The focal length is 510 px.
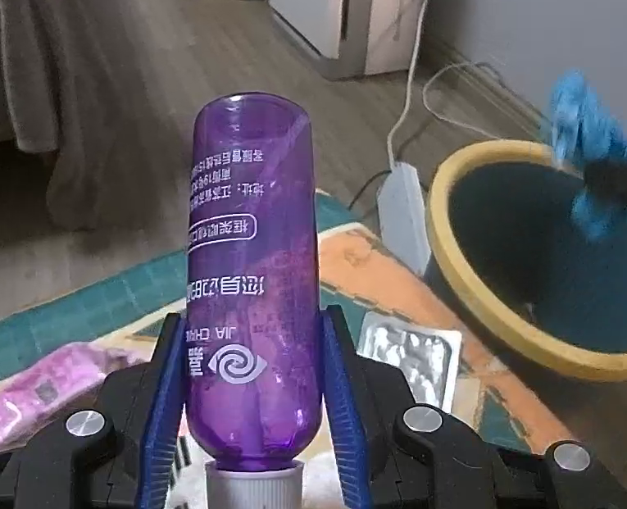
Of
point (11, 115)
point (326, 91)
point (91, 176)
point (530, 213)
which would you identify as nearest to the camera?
point (530, 213)

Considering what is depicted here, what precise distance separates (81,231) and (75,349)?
0.482 metres

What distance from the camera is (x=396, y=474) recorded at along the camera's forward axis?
2.94 inches

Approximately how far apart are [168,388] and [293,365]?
27 millimetres

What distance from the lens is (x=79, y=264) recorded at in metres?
0.651

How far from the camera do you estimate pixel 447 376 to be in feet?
1.022

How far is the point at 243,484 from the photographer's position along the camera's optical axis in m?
0.095

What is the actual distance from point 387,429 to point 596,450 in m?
0.585

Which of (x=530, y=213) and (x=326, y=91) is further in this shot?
(x=326, y=91)

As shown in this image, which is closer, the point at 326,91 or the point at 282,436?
the point at 282,436

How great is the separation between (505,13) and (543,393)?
0.792 m

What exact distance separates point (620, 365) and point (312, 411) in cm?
28.0

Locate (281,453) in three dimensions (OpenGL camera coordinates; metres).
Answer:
(-0.006, -0.042, -0.099)

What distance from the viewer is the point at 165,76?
40.11 inches

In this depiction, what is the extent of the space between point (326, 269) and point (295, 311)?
0.264 meters

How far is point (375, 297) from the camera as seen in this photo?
1.177 ft

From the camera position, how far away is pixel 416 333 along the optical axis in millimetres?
330

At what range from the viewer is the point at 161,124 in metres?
0.889

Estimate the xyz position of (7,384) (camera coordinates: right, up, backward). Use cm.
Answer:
(-19.6, -9.1, -27.9)

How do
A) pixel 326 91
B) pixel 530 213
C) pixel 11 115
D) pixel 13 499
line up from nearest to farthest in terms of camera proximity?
pixel 13 499 < pixel 530 213 < pixel 11 115 < pixel 326 91

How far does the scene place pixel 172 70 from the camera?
1.040m

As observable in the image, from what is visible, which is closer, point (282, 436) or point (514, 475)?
point (514, 475)

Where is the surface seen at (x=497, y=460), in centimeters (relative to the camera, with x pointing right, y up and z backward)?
(3.2, -3.6, -7.8)
